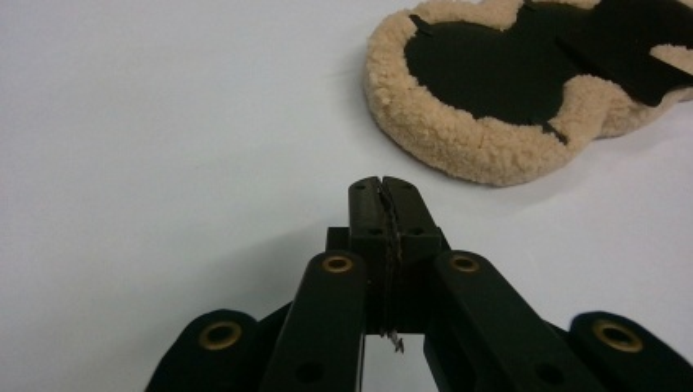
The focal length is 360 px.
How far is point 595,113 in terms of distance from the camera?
18.2 centimetres

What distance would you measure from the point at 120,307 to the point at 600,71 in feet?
0.872

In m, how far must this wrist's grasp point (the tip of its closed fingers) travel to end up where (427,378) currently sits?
0.068

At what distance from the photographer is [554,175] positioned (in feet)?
0.624

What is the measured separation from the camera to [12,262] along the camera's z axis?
133 millimetres

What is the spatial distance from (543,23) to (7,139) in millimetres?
302

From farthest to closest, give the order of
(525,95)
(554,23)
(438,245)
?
(554,23) > (525,95) > (438,245)

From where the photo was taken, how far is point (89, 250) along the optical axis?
0.139m

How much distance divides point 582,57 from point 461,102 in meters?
0.097

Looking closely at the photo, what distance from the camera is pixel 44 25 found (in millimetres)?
213

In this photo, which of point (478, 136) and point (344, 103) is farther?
point (344, 103)

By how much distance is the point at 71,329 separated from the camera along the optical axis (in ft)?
0.403

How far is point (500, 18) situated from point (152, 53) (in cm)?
21.4

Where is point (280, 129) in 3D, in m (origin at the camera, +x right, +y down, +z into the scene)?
(-0.035, -0.035, 0.186)

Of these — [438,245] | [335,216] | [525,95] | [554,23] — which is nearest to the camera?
[438,245]

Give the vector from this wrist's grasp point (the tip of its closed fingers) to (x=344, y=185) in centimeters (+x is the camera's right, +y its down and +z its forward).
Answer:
(-1.1, -0.7, 5.9)

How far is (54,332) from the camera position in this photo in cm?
12.2

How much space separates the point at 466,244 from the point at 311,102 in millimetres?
113

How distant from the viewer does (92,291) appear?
13.1 cm

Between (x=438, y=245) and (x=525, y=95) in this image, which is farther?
(x=525, y=95)

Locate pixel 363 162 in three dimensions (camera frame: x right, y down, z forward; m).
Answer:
(0.009, -0.017, 0.180)

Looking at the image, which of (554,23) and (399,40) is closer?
(399,40)

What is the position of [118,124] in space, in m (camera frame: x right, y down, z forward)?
(-0.114, -0.036, 0.176)

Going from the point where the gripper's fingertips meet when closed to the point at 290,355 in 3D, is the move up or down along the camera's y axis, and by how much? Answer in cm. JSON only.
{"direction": "down", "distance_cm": 2.1}

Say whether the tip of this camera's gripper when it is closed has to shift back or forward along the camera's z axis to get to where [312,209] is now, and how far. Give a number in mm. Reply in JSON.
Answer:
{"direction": "forward", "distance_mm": 50}

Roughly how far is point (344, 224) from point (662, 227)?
0.534ft

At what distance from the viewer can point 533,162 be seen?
0.536ft
